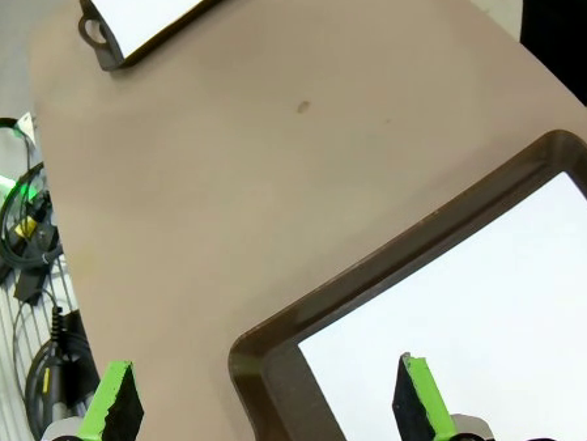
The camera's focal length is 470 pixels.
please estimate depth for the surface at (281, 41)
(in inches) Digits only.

22.1

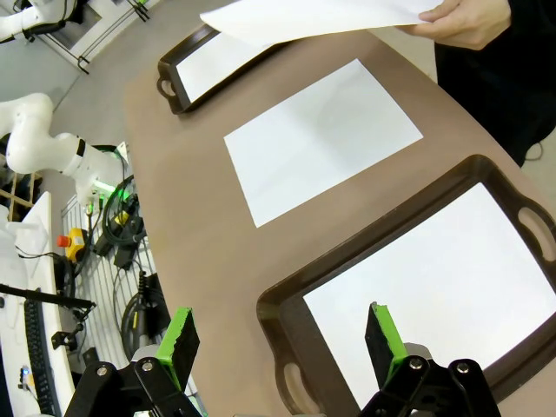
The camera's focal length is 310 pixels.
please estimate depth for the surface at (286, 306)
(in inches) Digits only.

16.7

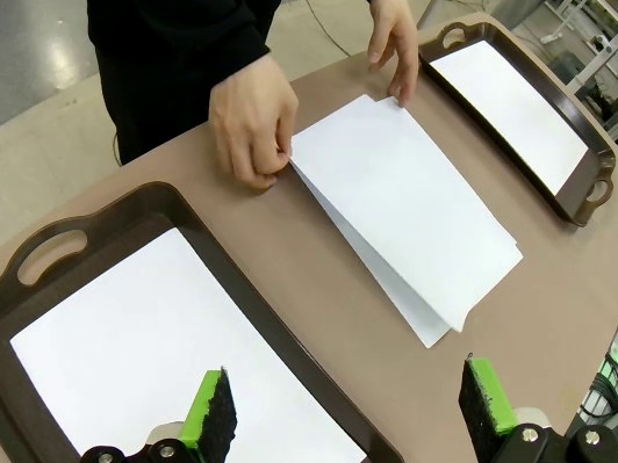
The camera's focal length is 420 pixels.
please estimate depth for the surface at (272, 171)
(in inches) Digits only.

16.7

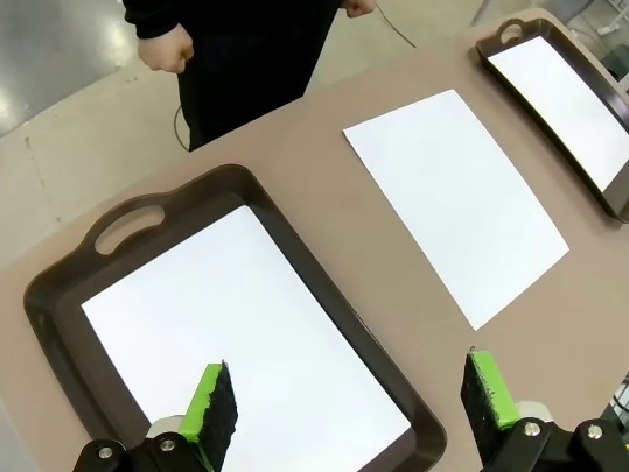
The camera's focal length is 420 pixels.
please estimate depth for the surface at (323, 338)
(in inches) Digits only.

16.7

